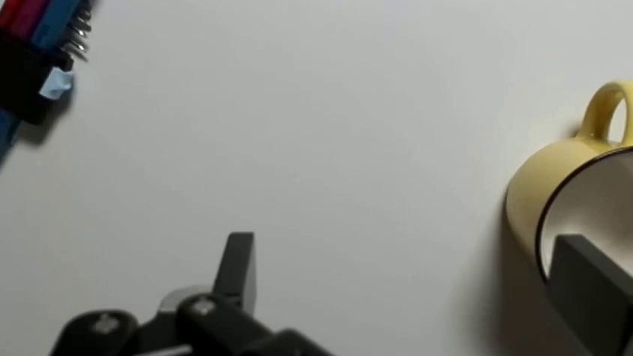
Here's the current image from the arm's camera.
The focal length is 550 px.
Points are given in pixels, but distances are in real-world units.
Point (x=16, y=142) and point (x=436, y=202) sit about 294 mm from each other.
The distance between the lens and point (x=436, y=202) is 368 mm.
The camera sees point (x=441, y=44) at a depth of 349 mm.
